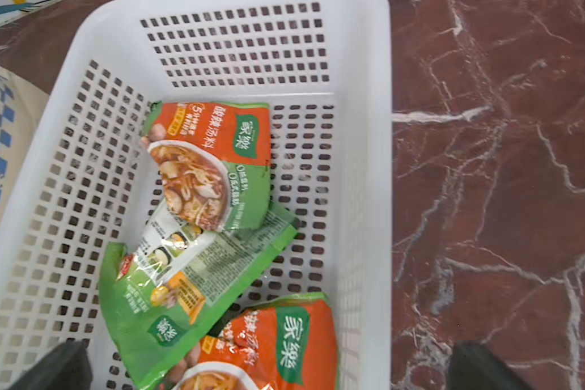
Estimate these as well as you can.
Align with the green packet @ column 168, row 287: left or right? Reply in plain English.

Going by the photo, left.

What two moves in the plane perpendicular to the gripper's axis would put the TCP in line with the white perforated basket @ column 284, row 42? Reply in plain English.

It needs 1.4 cm right and 1.3 cm up.

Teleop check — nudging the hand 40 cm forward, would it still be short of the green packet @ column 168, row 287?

no

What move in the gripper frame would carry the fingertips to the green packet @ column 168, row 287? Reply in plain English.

It's 8.2 cm left, 14.9 cm down and 16.7 cm forward in the gripper's frame.

